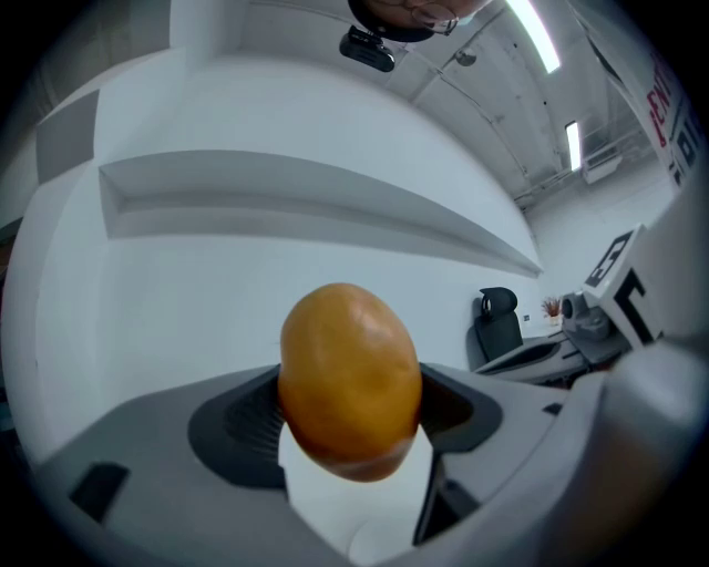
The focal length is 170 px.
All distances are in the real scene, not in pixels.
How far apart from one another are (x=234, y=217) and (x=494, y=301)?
113.3 centimetres

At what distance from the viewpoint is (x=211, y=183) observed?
0.343 m

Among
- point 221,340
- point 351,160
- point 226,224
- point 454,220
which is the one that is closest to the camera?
point 221,340

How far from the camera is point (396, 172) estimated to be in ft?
1.668

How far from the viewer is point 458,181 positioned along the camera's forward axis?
81.2 cm

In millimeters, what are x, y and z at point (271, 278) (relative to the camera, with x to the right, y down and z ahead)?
(-212, -13, 405)

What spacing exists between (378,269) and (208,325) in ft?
1.662

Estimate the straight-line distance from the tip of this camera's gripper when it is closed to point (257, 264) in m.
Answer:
0.400

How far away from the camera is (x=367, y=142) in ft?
1.629

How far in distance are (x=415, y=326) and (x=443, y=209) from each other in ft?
1.586

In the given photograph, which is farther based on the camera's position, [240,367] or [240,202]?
[240,202]

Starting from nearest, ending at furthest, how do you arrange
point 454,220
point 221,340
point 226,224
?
point 221,340 → point 226,224 → point 454,220

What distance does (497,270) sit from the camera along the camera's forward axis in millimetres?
1078

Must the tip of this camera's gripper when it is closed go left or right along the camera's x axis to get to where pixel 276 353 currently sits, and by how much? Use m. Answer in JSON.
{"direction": "left", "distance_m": 0.196}

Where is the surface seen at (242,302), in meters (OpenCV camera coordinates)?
(-0.271, 0.047, 0.359)

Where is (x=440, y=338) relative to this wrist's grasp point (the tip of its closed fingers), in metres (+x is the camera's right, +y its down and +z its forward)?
(0.336, 0.166, 0.497)

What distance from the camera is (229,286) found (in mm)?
355

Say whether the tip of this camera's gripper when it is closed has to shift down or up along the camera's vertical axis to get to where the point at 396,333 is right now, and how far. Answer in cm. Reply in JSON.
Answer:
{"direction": "up", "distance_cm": 3.3}

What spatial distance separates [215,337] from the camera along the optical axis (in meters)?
0.313

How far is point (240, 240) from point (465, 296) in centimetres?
96.4

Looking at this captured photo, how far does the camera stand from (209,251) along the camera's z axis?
347 mm

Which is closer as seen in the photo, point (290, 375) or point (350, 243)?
point (290, 375)

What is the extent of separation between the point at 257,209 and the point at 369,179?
34.1 centimetres

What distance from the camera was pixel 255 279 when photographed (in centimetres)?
38.6

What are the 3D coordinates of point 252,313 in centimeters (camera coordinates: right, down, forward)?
(-24.6, 7.3, 36.4)

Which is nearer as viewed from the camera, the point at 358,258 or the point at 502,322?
the point at 358,258

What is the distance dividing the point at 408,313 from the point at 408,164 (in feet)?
1.930
